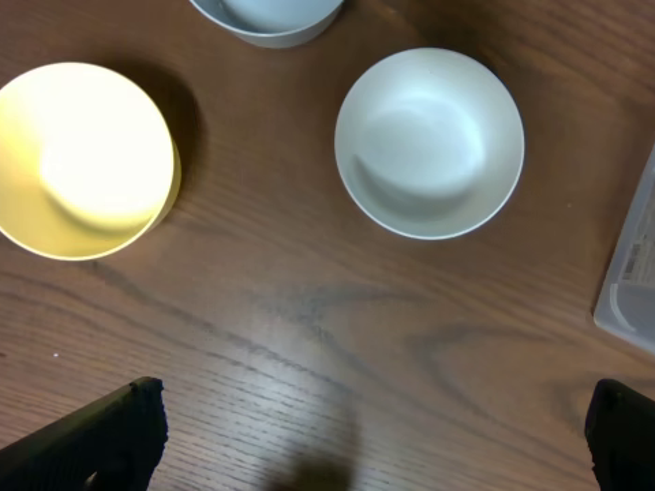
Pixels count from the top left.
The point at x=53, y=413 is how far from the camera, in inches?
12.9
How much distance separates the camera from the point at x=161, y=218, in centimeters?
31.6
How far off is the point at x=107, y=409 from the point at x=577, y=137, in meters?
0.341
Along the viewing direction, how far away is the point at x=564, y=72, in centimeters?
31.4
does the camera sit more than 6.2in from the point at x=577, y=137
yep
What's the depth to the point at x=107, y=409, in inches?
3.2
